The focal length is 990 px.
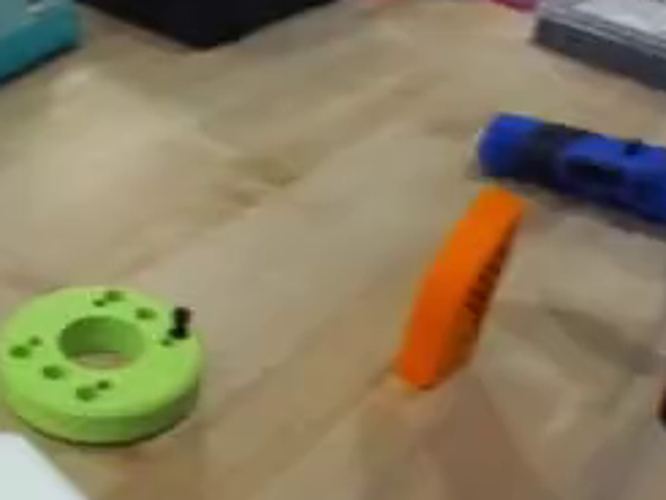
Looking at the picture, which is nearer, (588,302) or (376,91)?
(588,302)

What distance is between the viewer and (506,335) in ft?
1.67

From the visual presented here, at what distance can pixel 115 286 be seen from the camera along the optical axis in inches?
19.07

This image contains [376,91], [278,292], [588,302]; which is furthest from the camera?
[376,91]

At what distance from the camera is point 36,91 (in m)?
0.66

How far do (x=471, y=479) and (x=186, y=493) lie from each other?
12.0 cm

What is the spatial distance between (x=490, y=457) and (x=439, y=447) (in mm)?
22

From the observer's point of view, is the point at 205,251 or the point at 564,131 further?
the point at 564,131

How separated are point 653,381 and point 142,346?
248 millimetres

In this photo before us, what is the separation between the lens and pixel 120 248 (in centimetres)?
51.4

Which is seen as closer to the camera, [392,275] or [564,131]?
[392,275]

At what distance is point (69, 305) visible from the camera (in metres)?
0.43

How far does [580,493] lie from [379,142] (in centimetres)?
31.7

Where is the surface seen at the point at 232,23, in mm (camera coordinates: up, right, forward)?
(174, -79, 774)

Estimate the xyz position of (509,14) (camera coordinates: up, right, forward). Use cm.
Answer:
(21.0, 15.6, 94.1)

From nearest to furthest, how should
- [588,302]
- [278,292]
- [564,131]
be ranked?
1. [278,292]
2. [588,302]
3. [564,131]

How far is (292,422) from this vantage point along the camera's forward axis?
1.388 ft

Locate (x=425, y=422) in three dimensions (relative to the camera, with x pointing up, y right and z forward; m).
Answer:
(-0.076, 0.040, 0.439)

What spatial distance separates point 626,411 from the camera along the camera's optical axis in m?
0.47

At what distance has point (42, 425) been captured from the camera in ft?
1.25

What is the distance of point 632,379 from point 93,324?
10.21 inches

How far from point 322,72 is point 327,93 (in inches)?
1.54

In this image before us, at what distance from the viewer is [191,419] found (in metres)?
0.41
